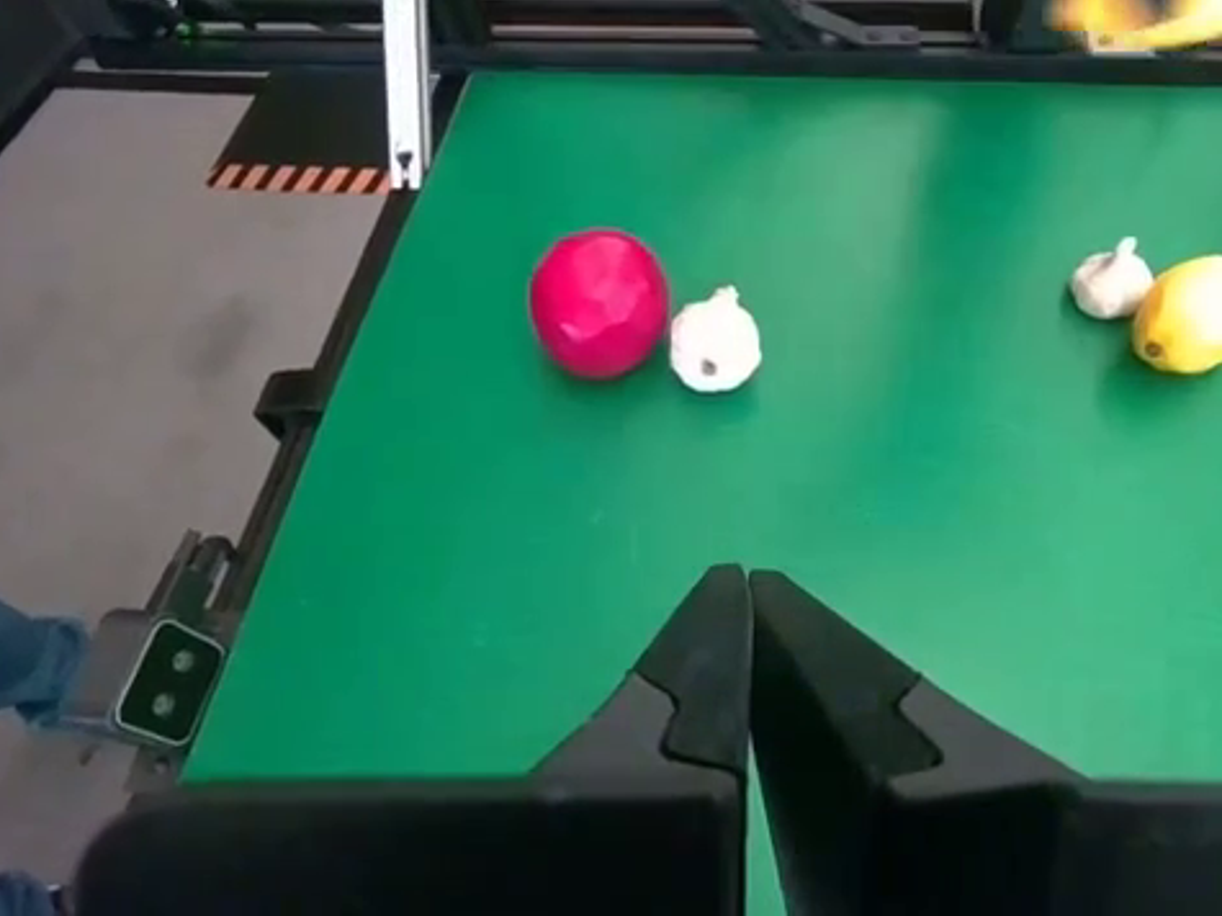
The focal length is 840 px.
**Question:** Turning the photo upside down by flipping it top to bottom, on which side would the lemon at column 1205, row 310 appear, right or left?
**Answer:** Right.

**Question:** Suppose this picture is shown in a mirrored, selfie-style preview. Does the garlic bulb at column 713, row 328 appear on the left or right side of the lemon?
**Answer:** Right.

